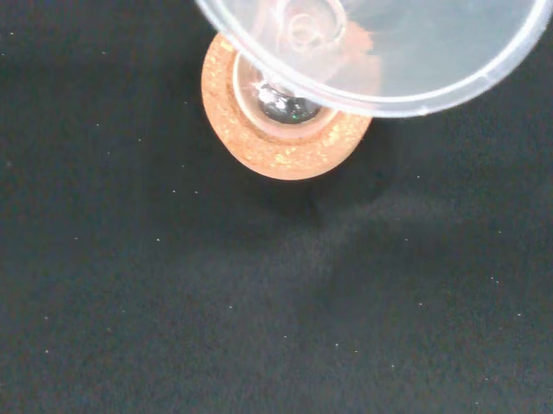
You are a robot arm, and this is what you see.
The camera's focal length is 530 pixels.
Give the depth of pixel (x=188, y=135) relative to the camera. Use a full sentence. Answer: Along the camera's viewing axis, pixel (x=188, y=135) is 10.3 in out.
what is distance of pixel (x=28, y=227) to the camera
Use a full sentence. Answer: The distance from the camera to pixel (x=28, y=227) is 10.2 in.
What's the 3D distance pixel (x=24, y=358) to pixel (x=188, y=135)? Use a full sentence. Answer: Measured in 3D, the distance from pixel (x=24, y=358) to pixel (x=188, y=135) is 5.2 in.
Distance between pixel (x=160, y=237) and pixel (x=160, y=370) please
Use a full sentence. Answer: Going straight from pixel (x=160, y=237) to pixel (x=160, y=370) covers 2.5 in.
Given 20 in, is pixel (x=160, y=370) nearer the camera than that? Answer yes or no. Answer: yes
